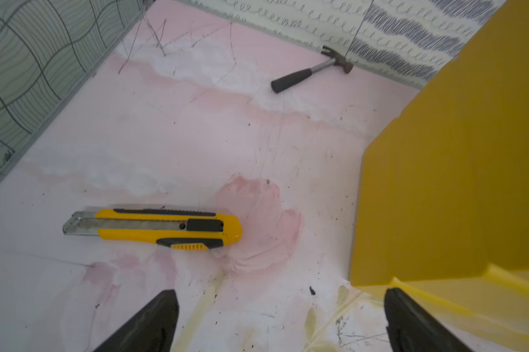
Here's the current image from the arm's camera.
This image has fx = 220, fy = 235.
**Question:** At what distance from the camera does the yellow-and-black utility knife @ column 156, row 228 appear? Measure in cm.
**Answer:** 21.4cm

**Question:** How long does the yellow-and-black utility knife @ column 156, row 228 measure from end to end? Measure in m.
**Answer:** 0.163m

